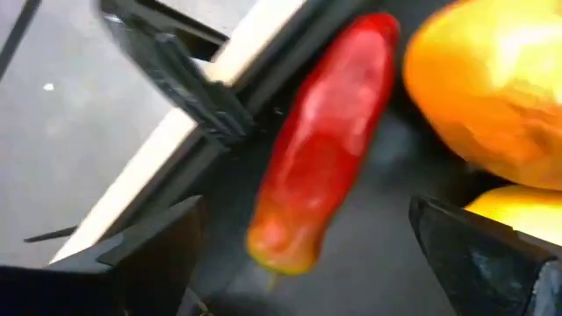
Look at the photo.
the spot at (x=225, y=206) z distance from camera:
17.4 cm
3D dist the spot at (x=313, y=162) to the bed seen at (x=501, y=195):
not in view
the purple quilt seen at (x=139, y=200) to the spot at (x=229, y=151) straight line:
not found
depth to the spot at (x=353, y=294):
16.2 cm
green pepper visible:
nope
